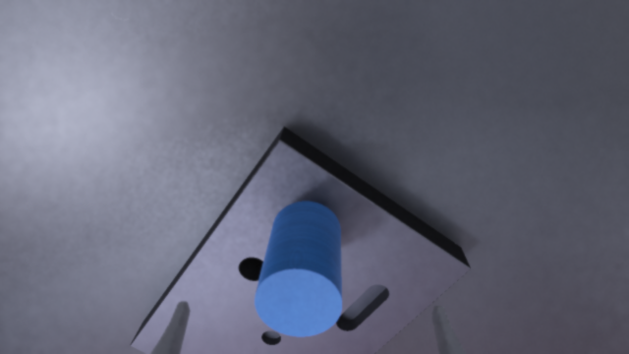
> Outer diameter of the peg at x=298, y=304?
34 millimetres
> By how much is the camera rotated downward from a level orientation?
64°
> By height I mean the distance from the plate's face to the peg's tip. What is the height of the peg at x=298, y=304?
51 millimetres
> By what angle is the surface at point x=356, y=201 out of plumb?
89°
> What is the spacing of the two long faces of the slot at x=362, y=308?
12 millimetres
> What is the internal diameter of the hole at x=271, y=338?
11 millimetres
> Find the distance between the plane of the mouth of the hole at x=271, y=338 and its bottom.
5 millimetres
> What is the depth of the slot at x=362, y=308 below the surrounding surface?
8 millimetres
